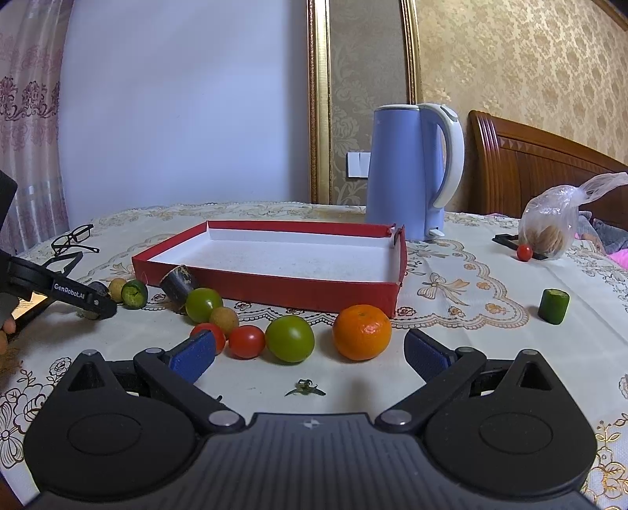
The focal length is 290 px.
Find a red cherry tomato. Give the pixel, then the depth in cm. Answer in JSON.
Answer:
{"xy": [246, 341], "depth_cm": 20.3}

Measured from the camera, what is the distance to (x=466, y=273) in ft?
1.11

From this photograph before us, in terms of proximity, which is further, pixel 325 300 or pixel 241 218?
pixel 241 218

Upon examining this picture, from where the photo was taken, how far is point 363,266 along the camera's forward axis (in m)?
0.37

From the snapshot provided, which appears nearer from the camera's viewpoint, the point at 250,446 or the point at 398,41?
the point at 250,446

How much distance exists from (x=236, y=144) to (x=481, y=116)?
97.8cm

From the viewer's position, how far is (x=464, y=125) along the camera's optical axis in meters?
0.97

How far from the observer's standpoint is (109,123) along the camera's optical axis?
3.165ft

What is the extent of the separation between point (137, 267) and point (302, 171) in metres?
0.86

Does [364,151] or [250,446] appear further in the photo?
[364,151]

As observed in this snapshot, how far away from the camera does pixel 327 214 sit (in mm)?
662

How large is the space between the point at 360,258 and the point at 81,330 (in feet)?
1.16

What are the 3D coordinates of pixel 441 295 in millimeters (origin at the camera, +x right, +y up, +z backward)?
(139, -36, -289)

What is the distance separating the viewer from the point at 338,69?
2.866 feet

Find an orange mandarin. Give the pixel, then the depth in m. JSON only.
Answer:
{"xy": [362, 332], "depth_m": 0.194}

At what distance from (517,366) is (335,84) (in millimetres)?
1053

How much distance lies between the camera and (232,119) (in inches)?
39.69

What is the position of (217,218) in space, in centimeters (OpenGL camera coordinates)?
(-21.0, 9.9, -63.7)

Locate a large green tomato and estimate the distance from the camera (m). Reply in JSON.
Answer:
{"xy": [289, 338], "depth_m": 0.195}

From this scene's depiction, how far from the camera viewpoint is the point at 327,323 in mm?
254
